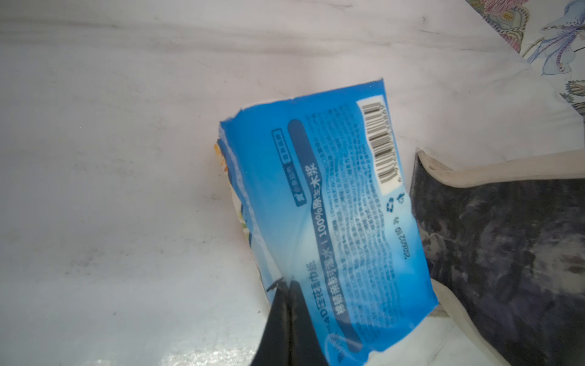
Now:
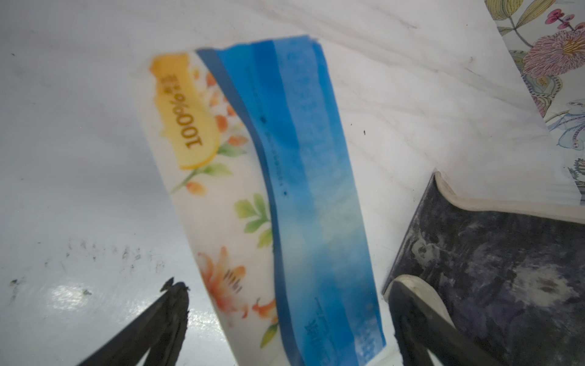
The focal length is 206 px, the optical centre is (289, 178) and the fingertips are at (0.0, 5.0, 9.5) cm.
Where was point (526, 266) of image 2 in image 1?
[544, 242]
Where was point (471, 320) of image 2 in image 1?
[497, 319]
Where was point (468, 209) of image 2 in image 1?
[462, 186]
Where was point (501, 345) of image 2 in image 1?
[538, 349]
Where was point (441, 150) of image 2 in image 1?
[418, 126]
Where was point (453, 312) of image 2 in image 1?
[476, 312]
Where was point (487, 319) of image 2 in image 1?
[514, 318]
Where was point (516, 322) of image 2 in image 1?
[549, 319]
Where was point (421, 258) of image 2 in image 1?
[428, 251]
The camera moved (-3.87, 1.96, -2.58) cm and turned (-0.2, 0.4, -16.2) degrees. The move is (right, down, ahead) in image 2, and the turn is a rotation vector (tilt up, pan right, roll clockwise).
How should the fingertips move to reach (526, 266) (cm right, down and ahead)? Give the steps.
Same point in image 1: (544, 242)
Lens distortion: small
Without the rotation = (544, 242) rotated by (0.2, -0.4, 16.2) degrees = (512, 308)
Disparity in y = 308 - 266 = 42 px
Pixels from centre = 308 - 178 = 130 px
Depth = (focal length * move down - pixels from centre * move ahead) / disparity = (206 * 1.96 - 130 * (-2.58)) / 42 = (403.76 - (-335.4)) / 42 = 739.16 / 42 = 17.6 cm
Right of the camera ~ 20.3 cm
Down from the camera ~ 7.1 cm
From the fingertips = (right, down, depth) - fingertips = (20.3, 7.1, 17.6) - (0.0, 5.0, 9.5) = (20.3, 2.1, 8.1) cm
Between the fingers? no
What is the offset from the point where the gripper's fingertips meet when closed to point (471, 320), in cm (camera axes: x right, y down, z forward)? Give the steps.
Same point in image 1: (497, 319)
Lens distortion: small
Without the rotation = (497, 319) rotated by (0.2, -0.4, 16.2) degrees = (447, 369)
Disparity in y = 369 - 320 = 49 px
Pixels from centre = 369 - 178 = 191 px
Depth = (focal length * move down - pixels from centre * move ahead) / disparity = (206 * 1.96 - 191 * (-2.58)) / 49 = (403.76 - (-492.78)) / 49 = 896.54 / 49 = 18.3 cm
Right of the camera ~ 16.2 cm
Down from the camera ~ 11.8 cm
From the fingertips = (right, down, depth) - fingertips = (16.2, 11.8, 18.3) - (0.0, 5.0, 9.5) = (16.2, 6.8, 8.8) cm
Between the fingers? no
